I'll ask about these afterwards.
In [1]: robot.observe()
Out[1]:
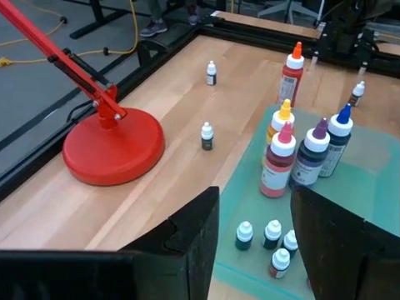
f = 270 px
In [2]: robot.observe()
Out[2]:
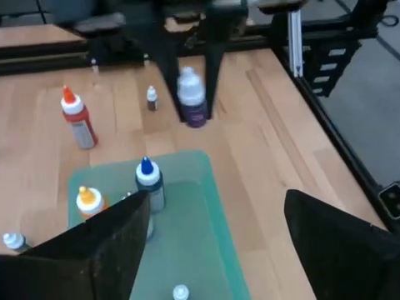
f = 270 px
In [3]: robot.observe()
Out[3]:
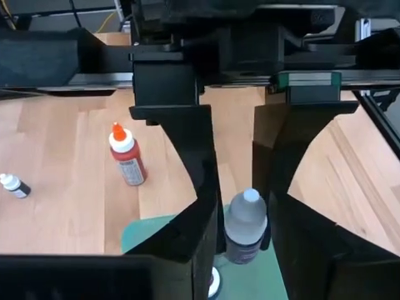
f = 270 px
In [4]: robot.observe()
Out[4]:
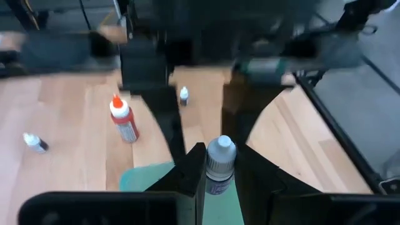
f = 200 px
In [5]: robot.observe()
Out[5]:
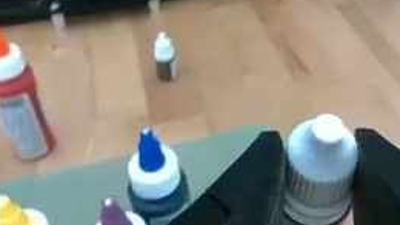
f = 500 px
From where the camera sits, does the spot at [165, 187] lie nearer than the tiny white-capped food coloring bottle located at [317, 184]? no
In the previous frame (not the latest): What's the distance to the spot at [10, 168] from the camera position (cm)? about 34.8 centimetres
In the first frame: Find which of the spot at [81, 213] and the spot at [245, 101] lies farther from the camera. the spot at [245, 101]
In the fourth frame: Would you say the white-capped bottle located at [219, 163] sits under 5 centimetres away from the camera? no
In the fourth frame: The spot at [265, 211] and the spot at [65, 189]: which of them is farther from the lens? the spot at [65, 189]
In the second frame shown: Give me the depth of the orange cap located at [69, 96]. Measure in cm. about 37.3 centimetres
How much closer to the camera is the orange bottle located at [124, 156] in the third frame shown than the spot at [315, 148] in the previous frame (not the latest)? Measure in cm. 7.6 centimetres
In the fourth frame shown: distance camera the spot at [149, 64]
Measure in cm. about 11.5 centimetres
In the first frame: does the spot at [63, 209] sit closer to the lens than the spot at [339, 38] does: yes
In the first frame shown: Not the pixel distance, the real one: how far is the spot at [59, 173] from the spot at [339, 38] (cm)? about 60.5 centimetres
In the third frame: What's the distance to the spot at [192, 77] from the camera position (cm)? about 10.8 centimetres
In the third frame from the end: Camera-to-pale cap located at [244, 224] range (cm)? about 10.7 centimetres
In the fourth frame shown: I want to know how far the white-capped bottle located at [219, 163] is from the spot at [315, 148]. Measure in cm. about 39.9 centimetres
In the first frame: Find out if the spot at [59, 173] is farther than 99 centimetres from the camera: no
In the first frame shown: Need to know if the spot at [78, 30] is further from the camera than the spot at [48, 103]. yes
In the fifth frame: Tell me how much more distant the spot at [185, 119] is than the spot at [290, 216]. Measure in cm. about 34.9 centimetres
